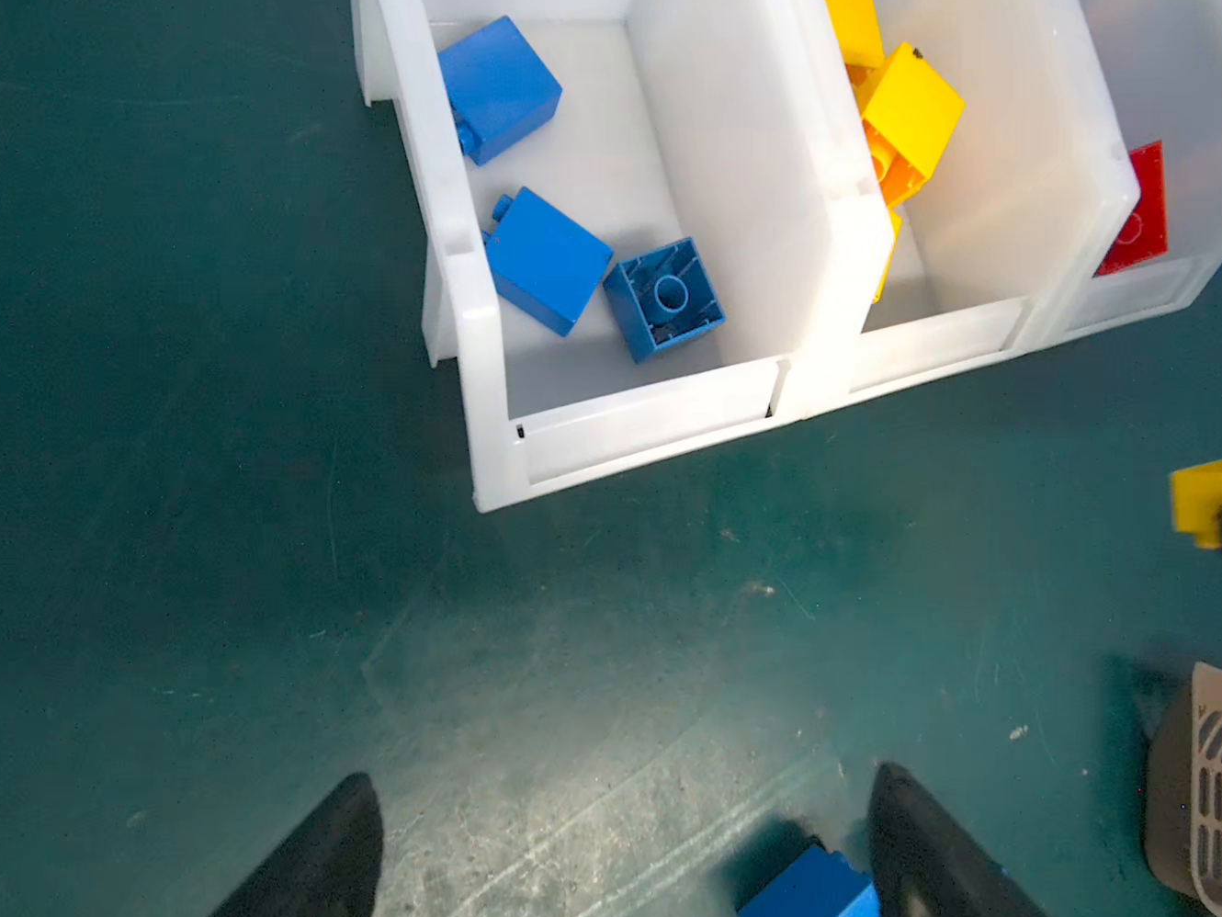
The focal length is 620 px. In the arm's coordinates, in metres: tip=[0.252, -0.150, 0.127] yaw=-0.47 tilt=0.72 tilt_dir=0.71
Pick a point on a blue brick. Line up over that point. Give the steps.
Blue brick: pixel (501, 84)
Spot straight below the gripper: (502, 658)
Gap right in the picture ≈ -0.009 m
Gap up in the picture ≈ 0.184 m
Picture right, in the arm's axes = (cos(yaw), sin(yaw)) = (cos(-0.47), sin(-0.47)) = (0.892, -0.453)
Picture up, in the arm's axes = (-sin(yaw), cos(yaw)) = (0.453, 0.892)
Move = gap right × picture right + gap up × picture up = -0.009 × (0.892, -0.453) + 0.184 × (0.453, 0.892) = (0.075, 0.168) m
Goal = tip + move = (0.252, -0.150) + (0.075, 0.168) = (0.327, 0.018) m
Length of the move = √(0.075² + 0.168²) = 0.184 m
Already lined up (within 0.02 m)? 0.184 ≥ 0.02, so no
